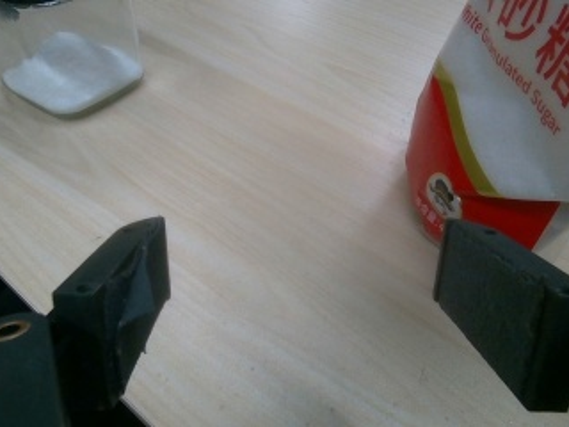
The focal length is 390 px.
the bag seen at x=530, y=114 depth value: 0.134 m
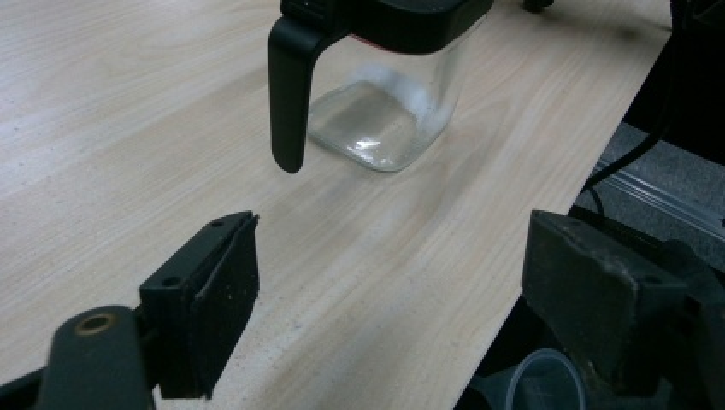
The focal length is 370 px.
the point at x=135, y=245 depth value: 0.150 m
